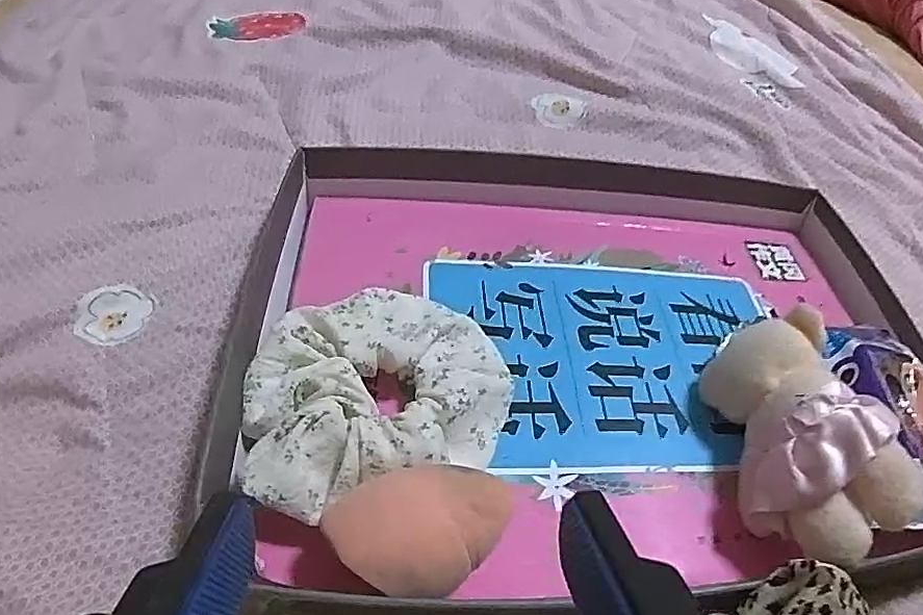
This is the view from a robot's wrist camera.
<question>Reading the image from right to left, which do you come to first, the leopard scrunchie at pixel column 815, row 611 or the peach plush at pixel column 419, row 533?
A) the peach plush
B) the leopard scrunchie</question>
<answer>B)</answer>
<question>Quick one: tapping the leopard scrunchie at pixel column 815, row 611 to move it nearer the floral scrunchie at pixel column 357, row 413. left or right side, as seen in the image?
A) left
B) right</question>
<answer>B)</answer>
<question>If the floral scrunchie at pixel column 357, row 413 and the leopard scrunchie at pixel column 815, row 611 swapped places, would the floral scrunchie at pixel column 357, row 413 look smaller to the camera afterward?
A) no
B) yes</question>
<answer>A)</answer>
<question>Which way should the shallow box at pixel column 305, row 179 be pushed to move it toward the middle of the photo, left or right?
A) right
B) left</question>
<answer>A)</answer>
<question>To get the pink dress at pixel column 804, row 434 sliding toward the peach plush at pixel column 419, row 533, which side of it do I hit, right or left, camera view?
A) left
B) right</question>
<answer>B)</answer>
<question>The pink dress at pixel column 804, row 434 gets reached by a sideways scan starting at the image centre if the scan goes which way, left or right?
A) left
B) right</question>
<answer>B)</answer>
